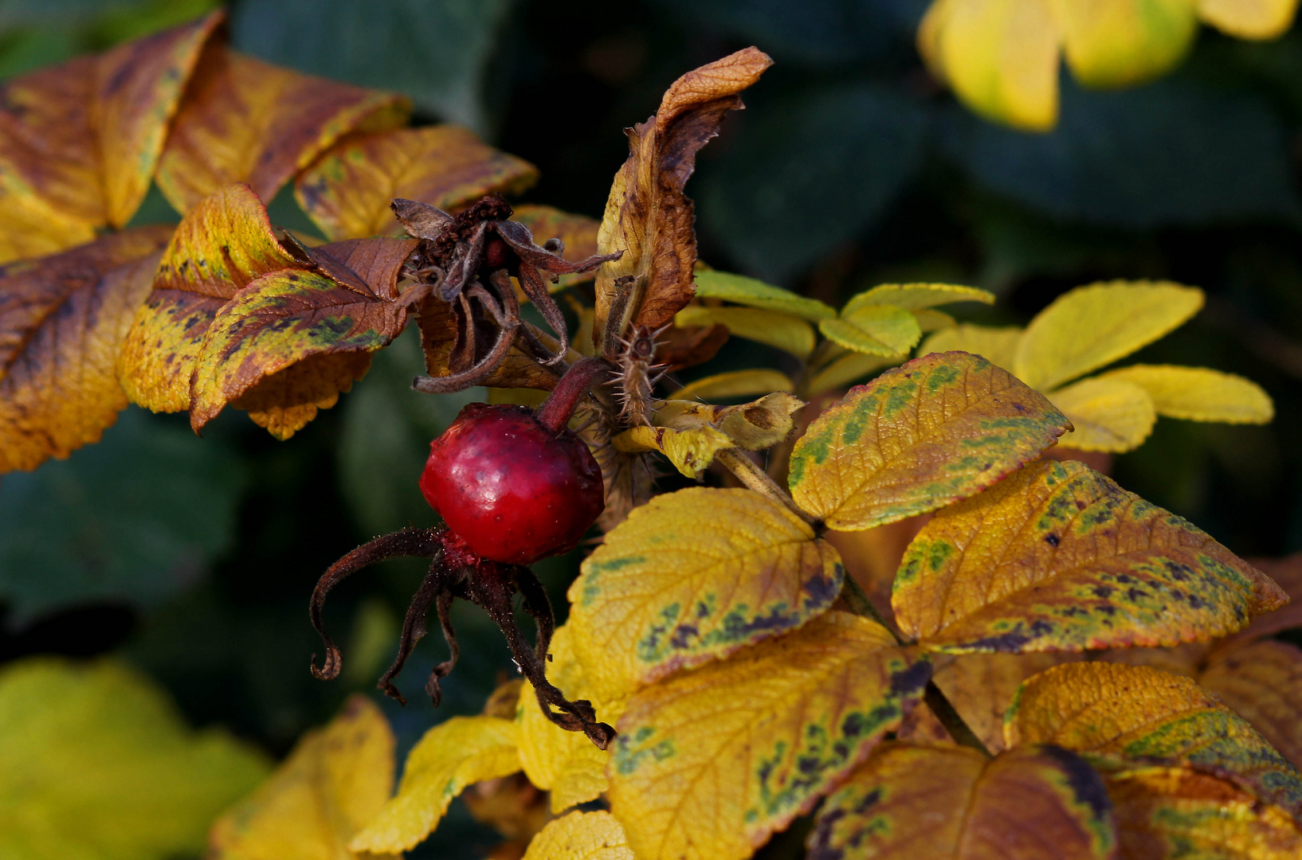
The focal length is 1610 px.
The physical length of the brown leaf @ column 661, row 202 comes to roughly 37mm.
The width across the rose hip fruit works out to 20mm.
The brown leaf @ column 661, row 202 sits 181mm from the camera.
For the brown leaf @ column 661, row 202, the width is 10mm.
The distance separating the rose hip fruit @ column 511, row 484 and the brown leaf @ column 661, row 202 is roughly 36mm.
